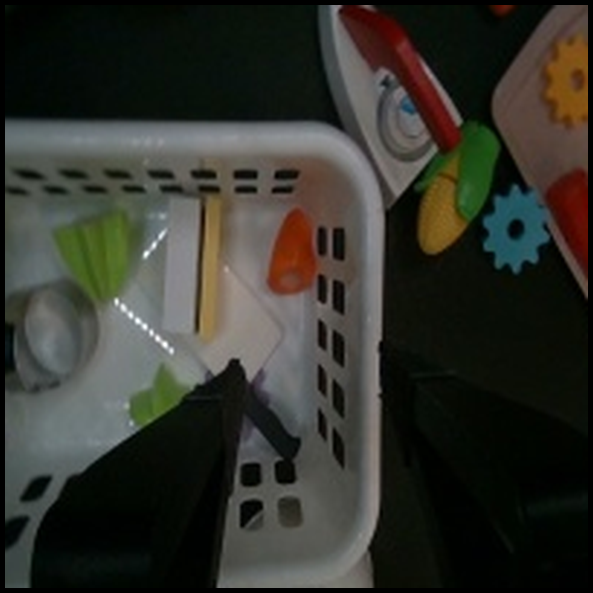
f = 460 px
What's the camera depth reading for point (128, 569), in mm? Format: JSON {"value_mm": 69}
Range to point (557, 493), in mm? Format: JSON {"value_mm": 71}
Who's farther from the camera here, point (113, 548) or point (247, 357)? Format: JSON {"value": "point (247, 357)"}
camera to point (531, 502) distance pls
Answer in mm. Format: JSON {"value_mm": 71}
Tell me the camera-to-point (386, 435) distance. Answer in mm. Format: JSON {"value_mm": 376}
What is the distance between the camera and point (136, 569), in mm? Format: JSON {"value_mm": 69}
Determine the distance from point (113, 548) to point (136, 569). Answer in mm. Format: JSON {"value_mm": 4}
